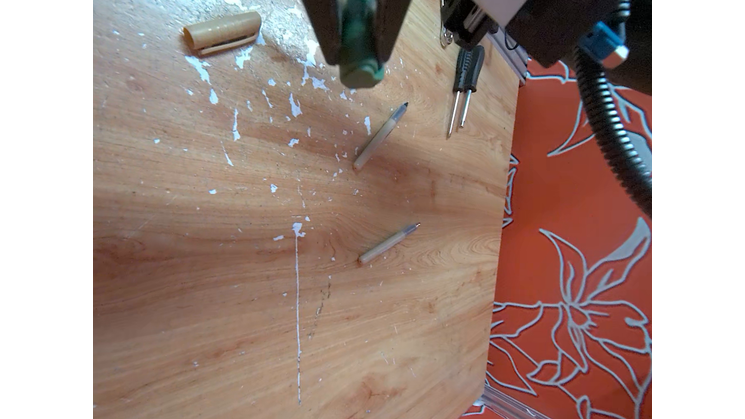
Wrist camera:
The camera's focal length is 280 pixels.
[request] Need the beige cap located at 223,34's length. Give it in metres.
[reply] 0.057 m
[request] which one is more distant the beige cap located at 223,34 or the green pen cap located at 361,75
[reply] the beige cap
